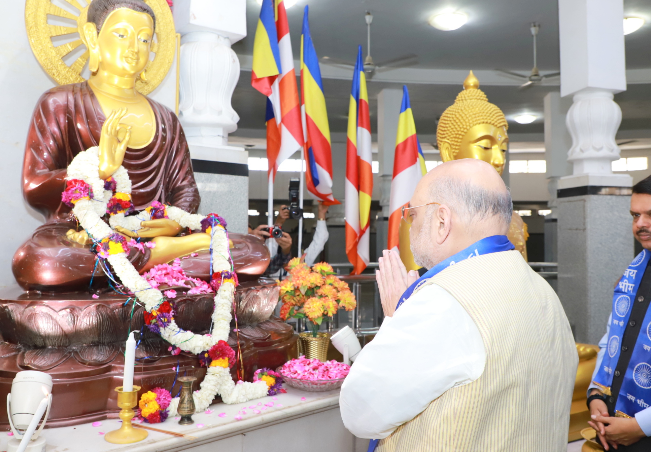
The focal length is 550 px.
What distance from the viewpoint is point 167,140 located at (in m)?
2.88

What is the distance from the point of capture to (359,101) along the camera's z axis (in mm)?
4485

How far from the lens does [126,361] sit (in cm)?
173

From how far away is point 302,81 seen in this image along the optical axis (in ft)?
13.2

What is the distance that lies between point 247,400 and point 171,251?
0.74 meters

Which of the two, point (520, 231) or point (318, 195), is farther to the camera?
point (318, 195)

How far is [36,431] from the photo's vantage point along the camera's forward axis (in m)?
1.69

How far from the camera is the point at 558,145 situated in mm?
9450

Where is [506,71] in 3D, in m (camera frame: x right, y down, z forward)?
(2.42, -2.07, 7.27)

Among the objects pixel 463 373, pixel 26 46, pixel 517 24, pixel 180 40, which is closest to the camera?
pixel 463 373

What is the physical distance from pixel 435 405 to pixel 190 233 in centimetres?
185

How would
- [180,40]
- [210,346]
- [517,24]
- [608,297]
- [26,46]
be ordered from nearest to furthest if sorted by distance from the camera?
[210,346], [26,46], [180,40], [608,297], [517,24]

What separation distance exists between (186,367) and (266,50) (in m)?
2.21

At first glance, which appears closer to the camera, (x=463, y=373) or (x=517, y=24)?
(x=463, y=373)

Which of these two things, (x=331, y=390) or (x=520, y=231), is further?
(x=520, y=231)

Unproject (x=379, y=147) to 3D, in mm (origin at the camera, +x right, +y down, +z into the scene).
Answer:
(936, -1370, 9431)

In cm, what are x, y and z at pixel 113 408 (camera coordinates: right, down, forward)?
(-80, 68, 206)

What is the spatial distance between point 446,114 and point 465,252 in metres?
2.55

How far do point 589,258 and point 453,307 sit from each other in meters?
3.41

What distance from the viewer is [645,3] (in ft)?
20.6

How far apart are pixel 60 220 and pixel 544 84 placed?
325 inches

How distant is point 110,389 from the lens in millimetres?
2056

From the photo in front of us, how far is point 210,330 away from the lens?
2394 mm
